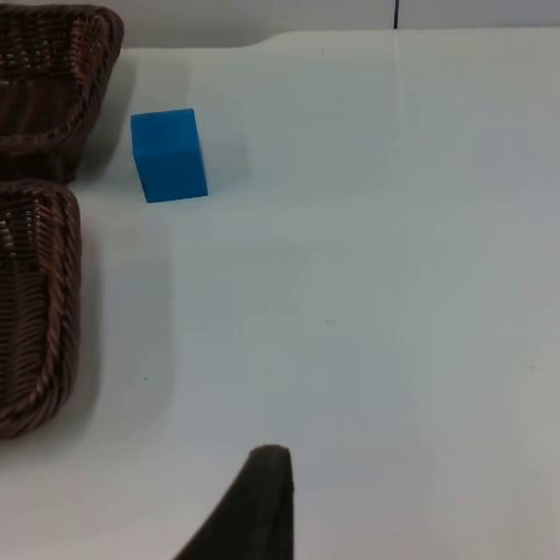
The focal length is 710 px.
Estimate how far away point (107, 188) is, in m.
0.575
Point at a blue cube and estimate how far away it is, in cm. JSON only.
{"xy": [169, 155], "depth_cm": 53.0}
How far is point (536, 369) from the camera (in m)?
0.457
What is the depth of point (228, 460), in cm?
41.9
